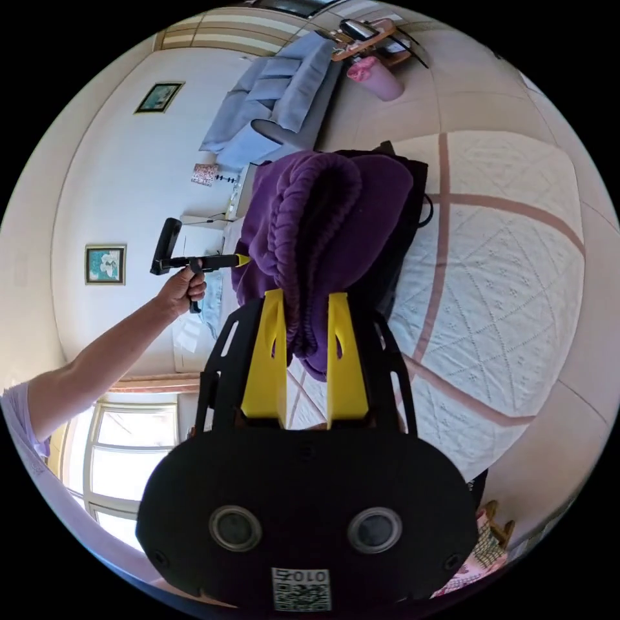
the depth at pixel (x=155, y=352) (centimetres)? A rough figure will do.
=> Approximately 197 cm
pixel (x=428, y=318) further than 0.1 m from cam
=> Yes
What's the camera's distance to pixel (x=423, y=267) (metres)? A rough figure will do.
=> Approximately 0.18 m
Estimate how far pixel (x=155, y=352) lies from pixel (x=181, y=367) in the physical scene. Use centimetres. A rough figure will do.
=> Approximately 44 cm
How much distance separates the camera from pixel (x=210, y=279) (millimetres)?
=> Approximately 1670 mm
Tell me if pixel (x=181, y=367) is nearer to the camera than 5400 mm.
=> Yes
